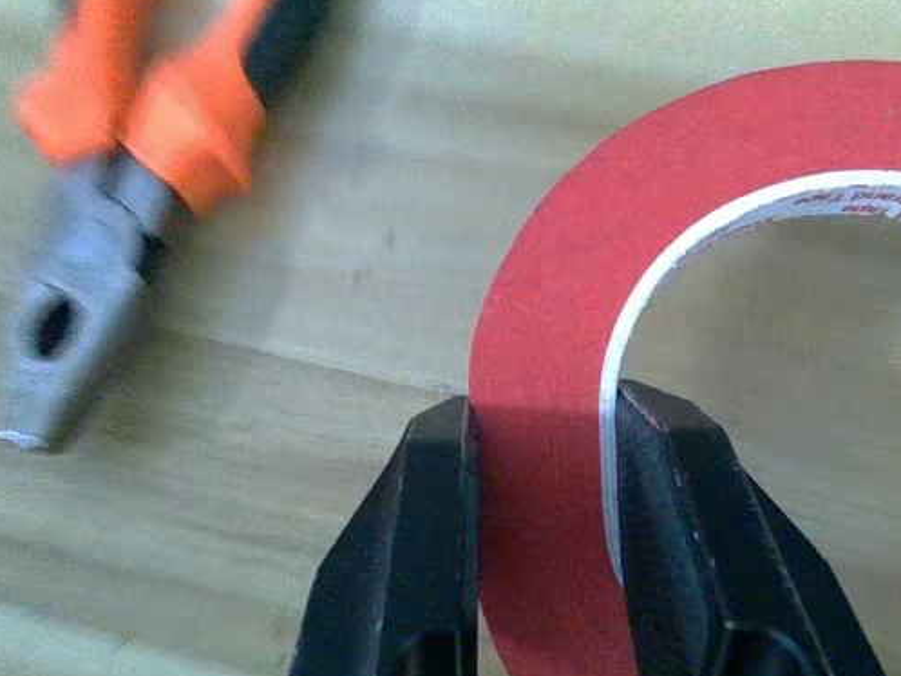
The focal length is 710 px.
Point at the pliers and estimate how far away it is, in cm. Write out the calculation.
Location: (147, 154)
Endpoints: (21, 123), (211, 206)
Apparent size = sqrt((211 - 21)**2 + (206 - 123)**2) = 207 px
Real size ~ 4.0 cm
Depth = focal length * real size / apparent size = 710 * 4.0 / 207 = 13.7 cm
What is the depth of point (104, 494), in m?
0.134
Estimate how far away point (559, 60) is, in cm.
14.6
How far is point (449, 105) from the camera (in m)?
0.146
